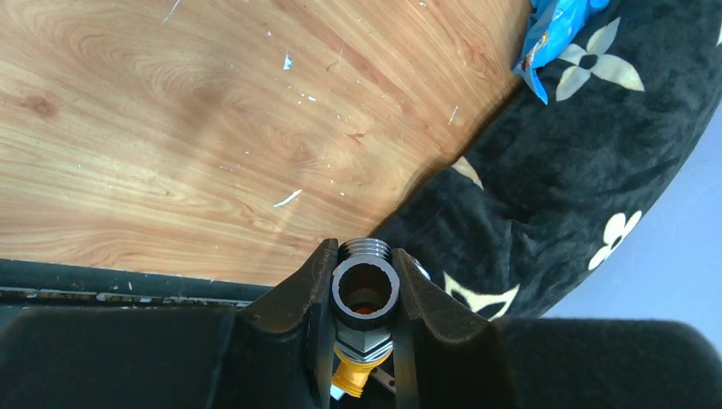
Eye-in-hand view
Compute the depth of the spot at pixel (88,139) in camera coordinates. 254 mm
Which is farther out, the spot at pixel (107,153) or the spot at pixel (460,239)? The spot at pixel (460,239)
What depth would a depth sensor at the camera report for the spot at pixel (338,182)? 422 mm
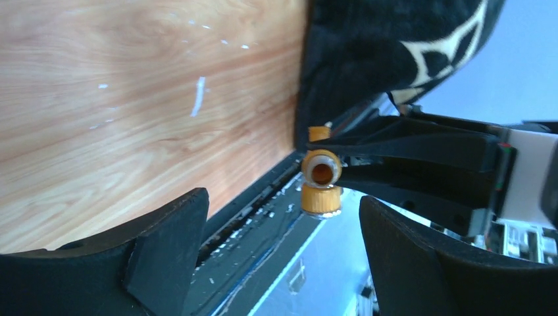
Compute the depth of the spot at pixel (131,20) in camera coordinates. 182 mm
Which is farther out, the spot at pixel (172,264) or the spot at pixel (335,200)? The spot at pixel (335,200)
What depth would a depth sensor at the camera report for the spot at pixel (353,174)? 211 mm
